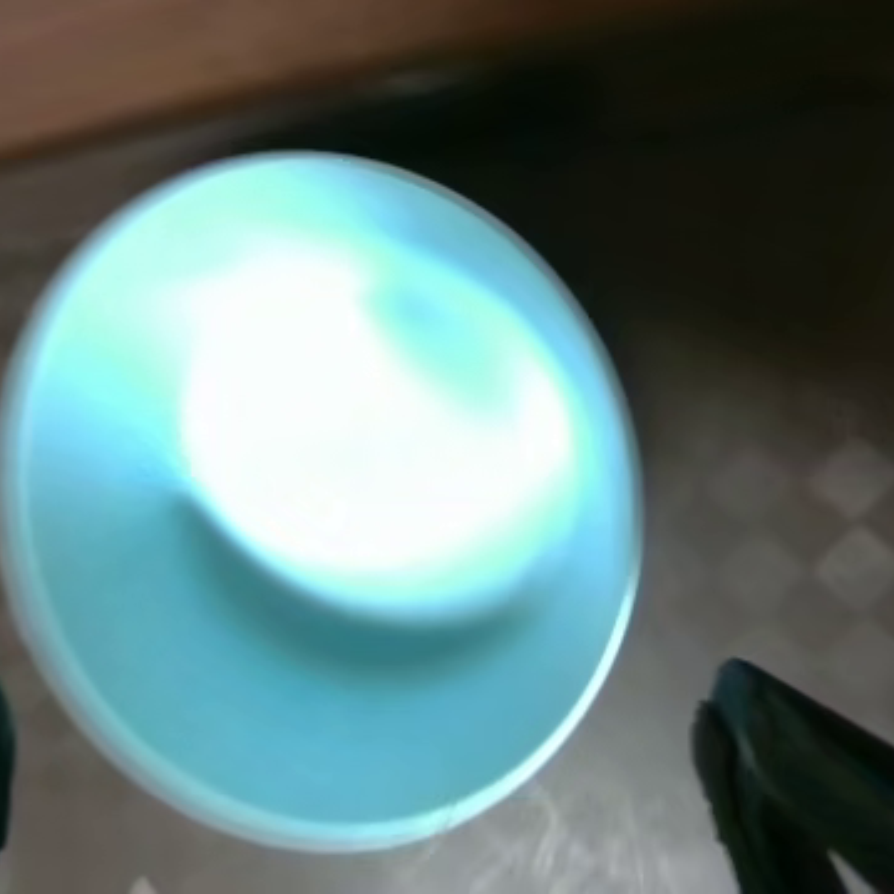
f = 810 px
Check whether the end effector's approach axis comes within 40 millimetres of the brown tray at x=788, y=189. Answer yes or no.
no

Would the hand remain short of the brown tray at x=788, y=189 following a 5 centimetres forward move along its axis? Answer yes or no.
yes

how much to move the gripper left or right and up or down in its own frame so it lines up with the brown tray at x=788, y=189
right: 85 millimetres and up: 52 millimetres

